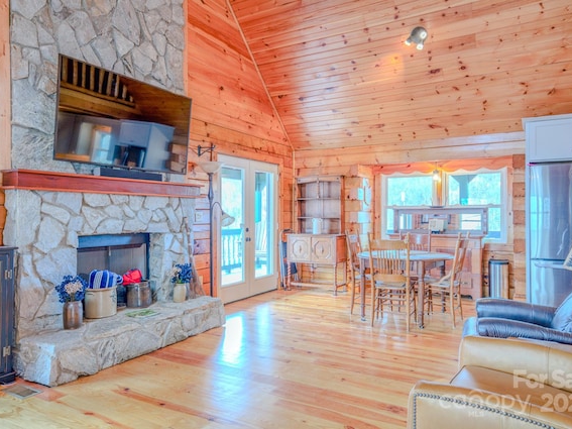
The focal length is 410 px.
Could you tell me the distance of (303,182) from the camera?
7171mm

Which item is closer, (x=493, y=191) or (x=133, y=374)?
(x=133, y=374)

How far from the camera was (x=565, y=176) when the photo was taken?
4.58 metres

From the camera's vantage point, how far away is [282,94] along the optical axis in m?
6.36

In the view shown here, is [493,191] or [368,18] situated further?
[493,191]

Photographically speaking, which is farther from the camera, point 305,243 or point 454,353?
point 305,243

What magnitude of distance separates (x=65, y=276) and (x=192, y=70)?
2838mm

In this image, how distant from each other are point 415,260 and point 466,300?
2.26m

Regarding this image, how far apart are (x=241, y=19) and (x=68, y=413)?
4.84 metres

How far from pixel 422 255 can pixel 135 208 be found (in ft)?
10.4

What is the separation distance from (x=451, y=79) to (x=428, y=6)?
1038 millimetres

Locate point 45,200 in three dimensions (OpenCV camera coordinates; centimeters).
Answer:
(-196, -12, 341)

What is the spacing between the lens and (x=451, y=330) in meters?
4.37

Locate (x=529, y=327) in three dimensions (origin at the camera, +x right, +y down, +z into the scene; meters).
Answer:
(1.44, 0.67, 2.40)

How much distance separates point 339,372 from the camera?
10.6 ft

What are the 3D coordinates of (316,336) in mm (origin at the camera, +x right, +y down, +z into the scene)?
(310, 1245, 4182)

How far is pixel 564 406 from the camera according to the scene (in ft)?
5.57

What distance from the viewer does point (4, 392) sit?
294cm

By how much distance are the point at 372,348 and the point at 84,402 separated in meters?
2.38

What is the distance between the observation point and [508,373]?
2.01 m

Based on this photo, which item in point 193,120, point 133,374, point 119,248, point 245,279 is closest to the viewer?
point 133,374

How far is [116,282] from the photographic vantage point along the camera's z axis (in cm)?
393

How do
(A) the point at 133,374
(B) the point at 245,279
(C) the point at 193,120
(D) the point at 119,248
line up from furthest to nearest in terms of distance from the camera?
(B) the point at 245,279 > (C) the point at 193,120 > (D) the point at 119,248 > (A) the point at 133,374
